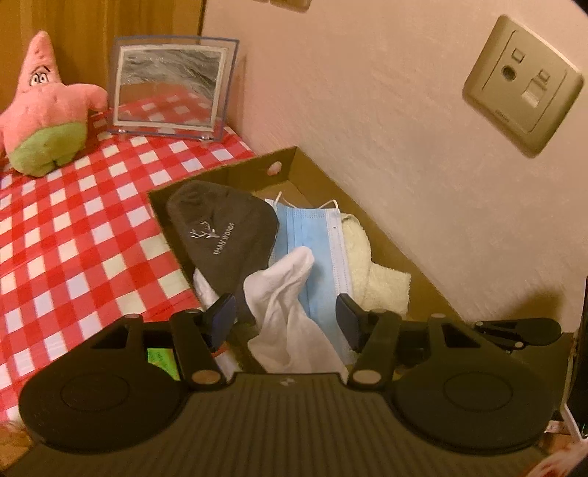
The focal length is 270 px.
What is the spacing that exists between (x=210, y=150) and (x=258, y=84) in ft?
0.442

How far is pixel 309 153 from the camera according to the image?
1.190 feet

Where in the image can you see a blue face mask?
(315, 248)

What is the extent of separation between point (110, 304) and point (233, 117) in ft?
1.275

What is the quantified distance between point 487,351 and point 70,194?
0.466m

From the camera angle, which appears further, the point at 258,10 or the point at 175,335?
the point at 258,10

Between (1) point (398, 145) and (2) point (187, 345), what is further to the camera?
(1) point (398, 145)

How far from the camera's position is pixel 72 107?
0.295 metres

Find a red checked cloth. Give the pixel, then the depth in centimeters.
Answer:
(74, 235), 27.8 centimeters

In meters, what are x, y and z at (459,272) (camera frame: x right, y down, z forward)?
(0.181, 0.042, 0.243)

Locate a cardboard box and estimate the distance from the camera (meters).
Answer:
[290, 161], 0.388 meters

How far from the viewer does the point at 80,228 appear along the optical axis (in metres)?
0.286

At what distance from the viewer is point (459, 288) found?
0.813ft

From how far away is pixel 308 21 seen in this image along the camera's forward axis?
263 mm

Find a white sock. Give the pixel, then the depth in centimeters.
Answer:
[287,305], 19.8 centimeters

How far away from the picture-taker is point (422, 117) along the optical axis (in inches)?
8.59

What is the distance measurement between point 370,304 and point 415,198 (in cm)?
12.1

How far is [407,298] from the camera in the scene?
0.283 metres

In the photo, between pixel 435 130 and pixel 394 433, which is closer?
pixel 394 433

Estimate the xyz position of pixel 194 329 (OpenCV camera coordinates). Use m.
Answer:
(-0.031, 0.033, 0.085)

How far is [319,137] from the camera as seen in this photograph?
0.336m

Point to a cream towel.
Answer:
(371,272)

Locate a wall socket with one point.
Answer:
(522, 95)
